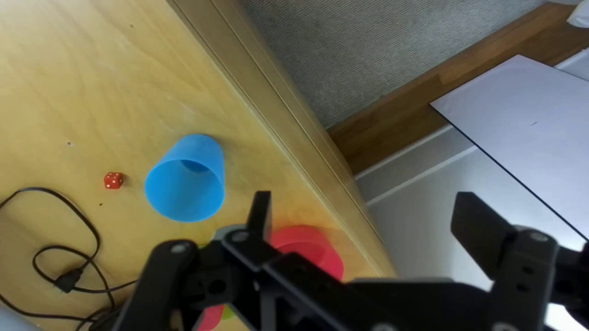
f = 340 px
pixel [375, 142] depth value ... 129 centimetres.
pixel [539, 70] depth value ... 106 centimetres.
pixel [427, 116] depth value ... 126 centimetres.
pixel [536, 162] depth value ... 84 centimetres.
pixel [554, 92] depth value ... 97 centimetres.
pixel [79, 32] depth value ... 33 centimetres.
